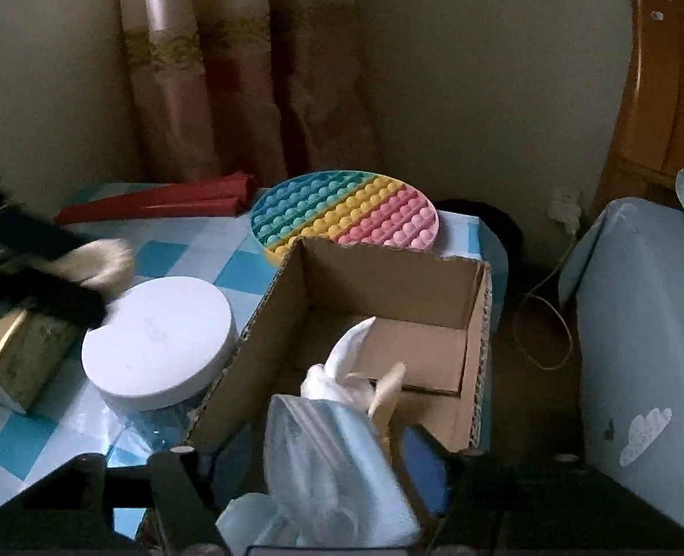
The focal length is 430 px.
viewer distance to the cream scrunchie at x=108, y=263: 149 mm
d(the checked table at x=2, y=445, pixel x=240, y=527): 226 mm
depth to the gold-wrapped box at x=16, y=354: 240 mm
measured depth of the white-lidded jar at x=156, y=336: 223 mm
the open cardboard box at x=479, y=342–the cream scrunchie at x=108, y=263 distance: 189 mm
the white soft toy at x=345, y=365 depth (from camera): 238 mm
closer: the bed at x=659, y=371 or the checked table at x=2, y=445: The checked table
